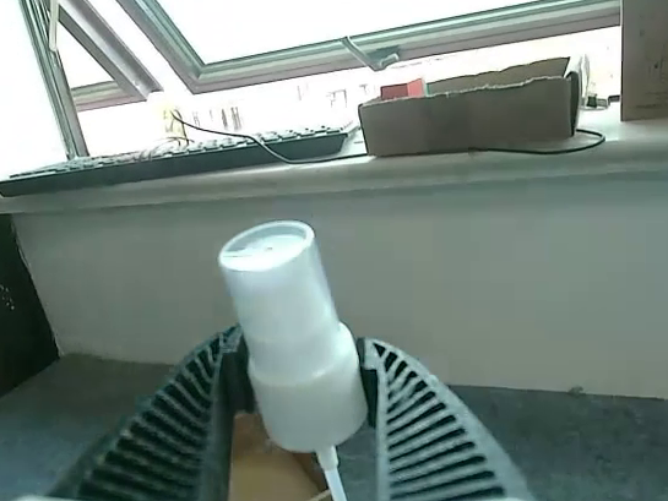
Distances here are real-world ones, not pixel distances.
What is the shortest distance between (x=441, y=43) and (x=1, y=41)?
2.055ft

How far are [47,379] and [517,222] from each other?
671 millimetres

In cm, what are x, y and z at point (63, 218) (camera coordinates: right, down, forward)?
(-35.9, -4.2, 72.8)

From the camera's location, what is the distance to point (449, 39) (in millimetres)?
754

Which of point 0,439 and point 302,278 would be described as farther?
point 0,439

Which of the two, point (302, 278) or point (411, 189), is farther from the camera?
point (411, 189)

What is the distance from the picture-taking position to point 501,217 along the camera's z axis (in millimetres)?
515

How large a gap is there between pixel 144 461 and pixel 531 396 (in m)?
0.547

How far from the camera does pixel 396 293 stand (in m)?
0.592

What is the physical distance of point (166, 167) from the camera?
0.595 meters

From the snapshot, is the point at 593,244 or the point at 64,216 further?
the point at 64,216

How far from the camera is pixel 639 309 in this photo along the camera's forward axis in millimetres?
509

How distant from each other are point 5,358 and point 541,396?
70.4 centimetres

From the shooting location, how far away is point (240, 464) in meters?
0.546

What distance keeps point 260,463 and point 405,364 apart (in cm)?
47.4

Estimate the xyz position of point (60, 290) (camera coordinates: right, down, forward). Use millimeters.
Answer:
(-393, 58, 792)

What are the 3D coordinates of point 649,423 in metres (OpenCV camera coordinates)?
(0.283, 0.155, 0.506)

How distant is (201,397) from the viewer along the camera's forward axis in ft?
0.341

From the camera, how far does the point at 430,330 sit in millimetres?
597

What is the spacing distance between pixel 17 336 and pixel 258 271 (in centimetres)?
82.7

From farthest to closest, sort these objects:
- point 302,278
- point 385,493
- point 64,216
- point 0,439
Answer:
point 64,216
point 0,439
point 302,278
point 385,493

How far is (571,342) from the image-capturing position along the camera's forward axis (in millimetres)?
545

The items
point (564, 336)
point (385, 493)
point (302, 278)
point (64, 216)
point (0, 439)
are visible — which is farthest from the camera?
point (64, 216)
